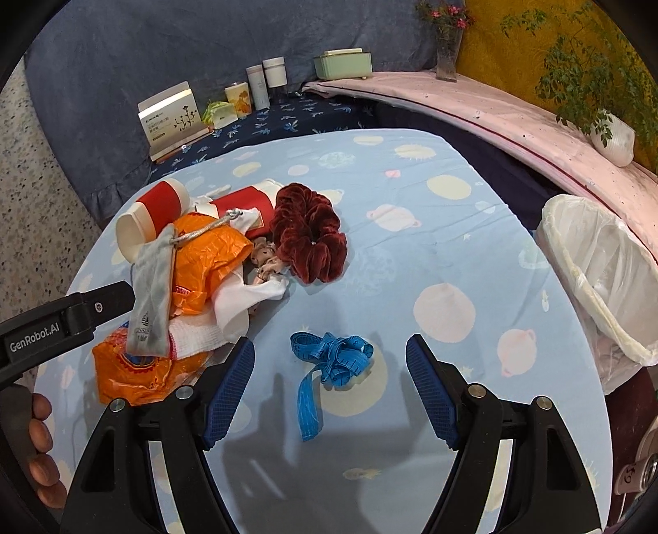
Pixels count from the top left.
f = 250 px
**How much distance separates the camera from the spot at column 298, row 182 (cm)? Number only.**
30.4

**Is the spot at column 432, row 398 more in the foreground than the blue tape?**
Yes

